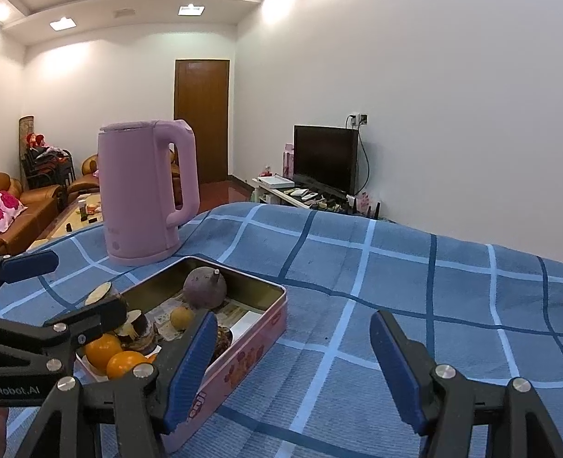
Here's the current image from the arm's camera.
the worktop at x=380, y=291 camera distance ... 14 in
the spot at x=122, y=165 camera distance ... 15 in
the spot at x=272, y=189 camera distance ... 90 in
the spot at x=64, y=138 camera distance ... 124 in
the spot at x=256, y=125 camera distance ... 135 in
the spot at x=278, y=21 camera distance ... 101 in
